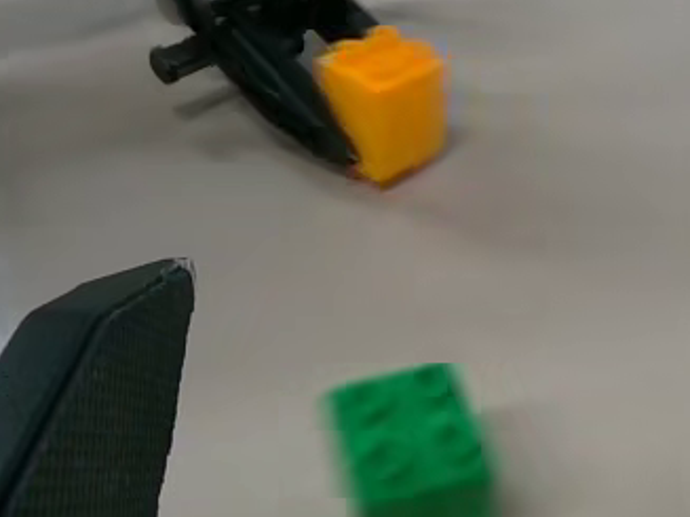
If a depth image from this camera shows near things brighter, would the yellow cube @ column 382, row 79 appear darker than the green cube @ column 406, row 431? yes
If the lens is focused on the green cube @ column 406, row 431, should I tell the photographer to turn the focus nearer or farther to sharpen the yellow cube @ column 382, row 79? farther
